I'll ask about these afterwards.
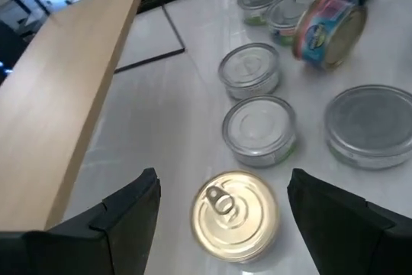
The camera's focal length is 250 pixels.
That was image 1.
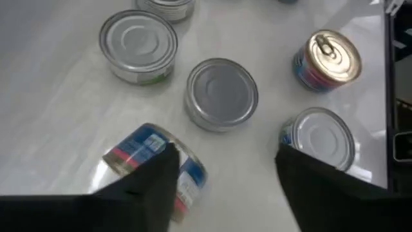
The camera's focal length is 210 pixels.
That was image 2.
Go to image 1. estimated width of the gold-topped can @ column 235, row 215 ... 79 millimetres
